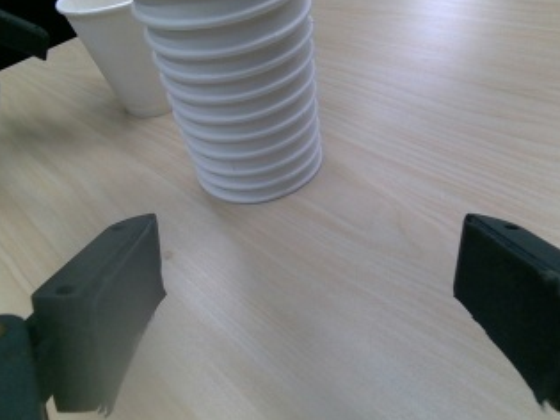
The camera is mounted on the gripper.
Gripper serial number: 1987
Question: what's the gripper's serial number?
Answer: It's 1987.

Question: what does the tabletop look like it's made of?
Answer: It looks like light wood or a wood-grain laminate.

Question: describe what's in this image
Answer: A stack of upside-down white cups stands on a light wood-grain surface with another white cup behind it, and two dark gripper fingers reach in from the sides.

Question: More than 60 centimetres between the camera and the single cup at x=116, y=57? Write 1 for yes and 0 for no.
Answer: 0

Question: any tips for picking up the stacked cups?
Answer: Grip them gently from the sides and keep the stack upright, since they could crush or slide apart.

